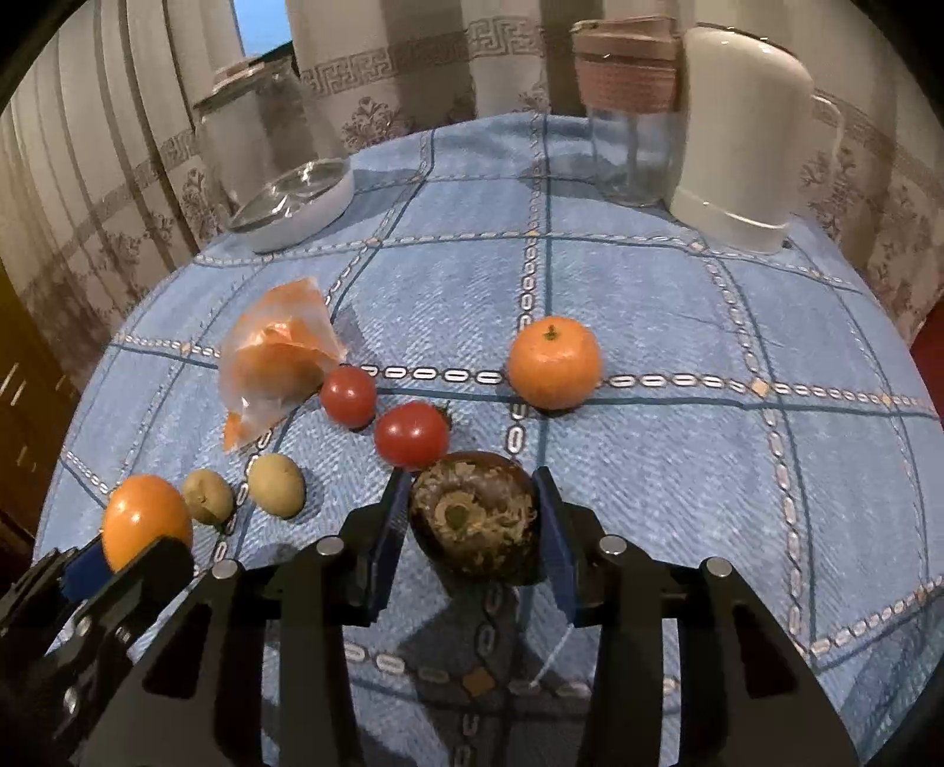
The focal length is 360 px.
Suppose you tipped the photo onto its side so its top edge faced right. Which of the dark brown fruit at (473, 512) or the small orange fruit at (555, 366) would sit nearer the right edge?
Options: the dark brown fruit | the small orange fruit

the small orange fruit

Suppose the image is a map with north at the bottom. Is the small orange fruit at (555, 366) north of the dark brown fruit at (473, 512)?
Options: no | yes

no

